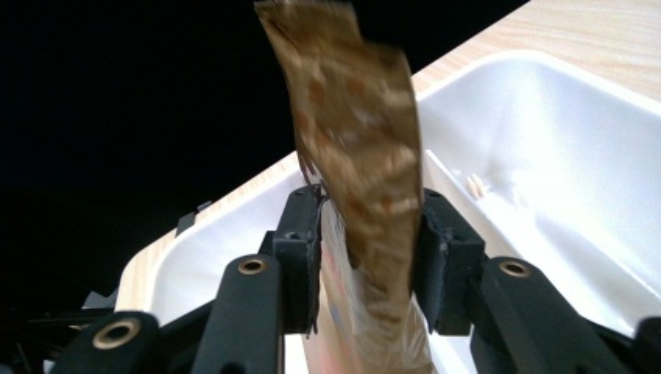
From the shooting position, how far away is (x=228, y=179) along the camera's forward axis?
1.024 metres

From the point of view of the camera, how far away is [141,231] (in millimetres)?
1101

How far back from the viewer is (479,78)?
0.610ft

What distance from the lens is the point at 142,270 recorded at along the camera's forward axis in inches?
14.43

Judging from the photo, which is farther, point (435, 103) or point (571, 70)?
point (435, 103)

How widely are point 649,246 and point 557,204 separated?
0.165 ft

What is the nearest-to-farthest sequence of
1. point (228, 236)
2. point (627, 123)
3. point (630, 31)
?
point (627, 123), point (228, 236), point (630, 31)

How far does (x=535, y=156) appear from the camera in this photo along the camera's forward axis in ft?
0.668

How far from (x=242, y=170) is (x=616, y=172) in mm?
944

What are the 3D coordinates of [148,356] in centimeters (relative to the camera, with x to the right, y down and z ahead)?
(-2.9, 2.7, 5.3)

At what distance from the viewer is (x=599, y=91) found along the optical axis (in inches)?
5.37

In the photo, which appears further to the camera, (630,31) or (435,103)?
(630,31)

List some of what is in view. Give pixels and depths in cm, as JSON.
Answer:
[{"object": "bag", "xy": [359, 156], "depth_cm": 7.6}]

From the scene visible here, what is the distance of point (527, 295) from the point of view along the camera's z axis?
60 millimetres

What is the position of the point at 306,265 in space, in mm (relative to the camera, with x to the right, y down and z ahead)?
(-5, 18, 75)

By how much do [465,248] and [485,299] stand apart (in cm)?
1.1

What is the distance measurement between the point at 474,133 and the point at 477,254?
0.514ft

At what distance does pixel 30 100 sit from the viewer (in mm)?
792
